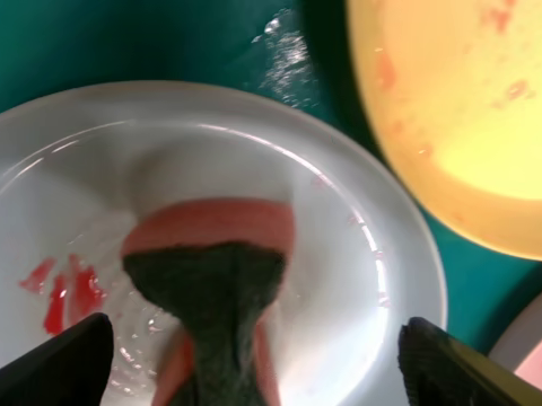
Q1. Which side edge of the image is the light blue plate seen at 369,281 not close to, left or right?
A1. left

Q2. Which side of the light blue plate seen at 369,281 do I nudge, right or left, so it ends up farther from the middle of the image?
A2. left

